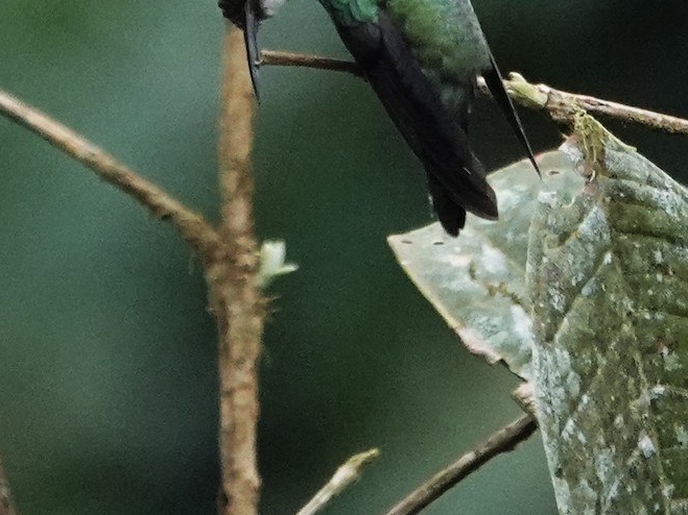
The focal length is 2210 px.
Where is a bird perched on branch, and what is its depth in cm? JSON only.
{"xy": [378, 32], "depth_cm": 39.9}
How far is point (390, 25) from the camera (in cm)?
40.1
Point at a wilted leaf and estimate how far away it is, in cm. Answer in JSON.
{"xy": [489, 265], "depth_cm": 45.1}
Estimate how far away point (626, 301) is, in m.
0.358
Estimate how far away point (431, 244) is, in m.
0.455
